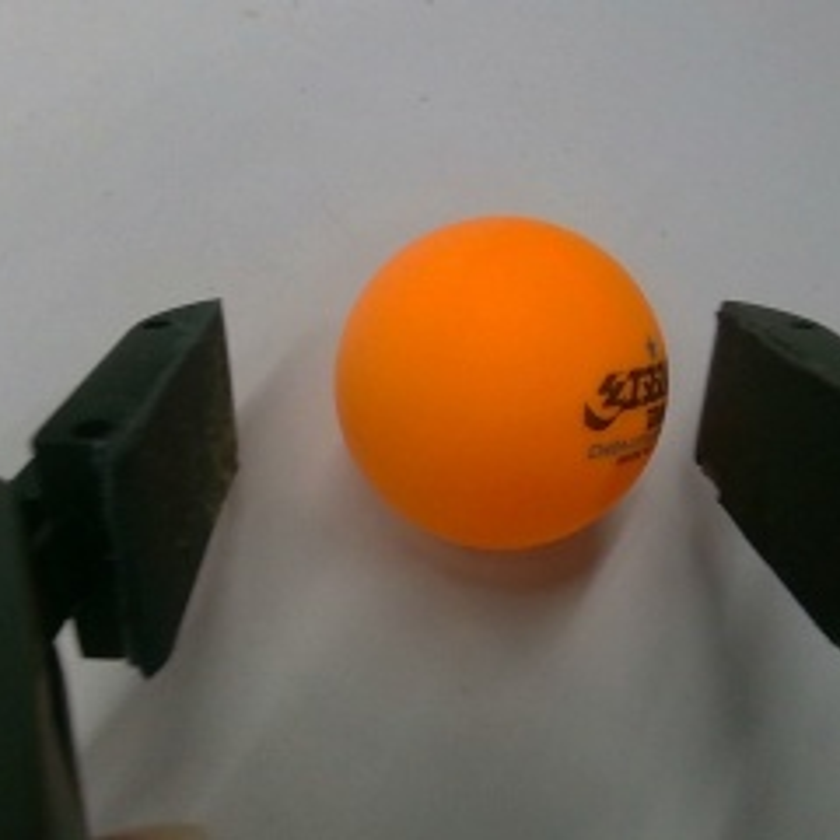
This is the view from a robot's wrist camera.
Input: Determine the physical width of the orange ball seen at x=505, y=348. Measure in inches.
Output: 1.4 inches
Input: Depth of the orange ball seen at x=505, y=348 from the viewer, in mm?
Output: 75 millimeters
